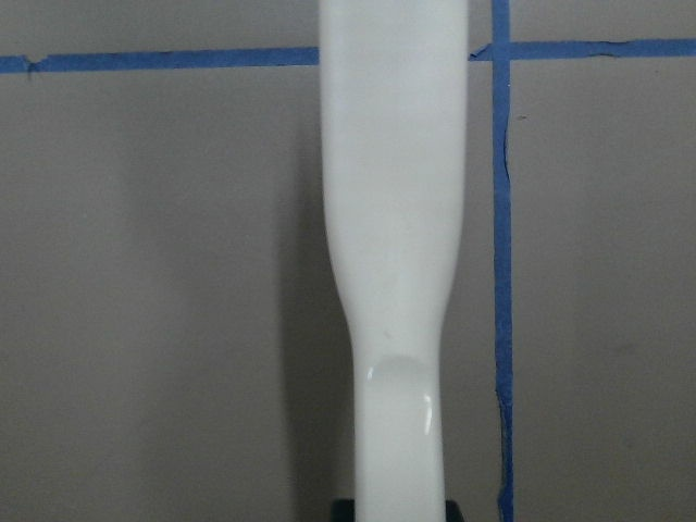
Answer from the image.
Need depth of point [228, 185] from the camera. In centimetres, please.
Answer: 28.7 cm.
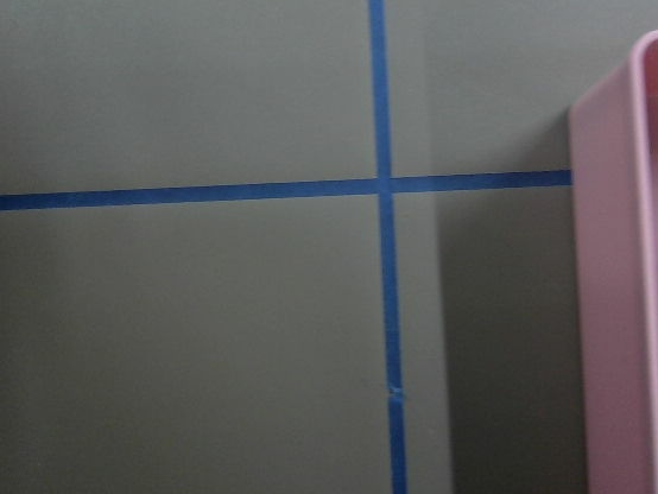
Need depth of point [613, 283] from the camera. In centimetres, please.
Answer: 28.8 cm.
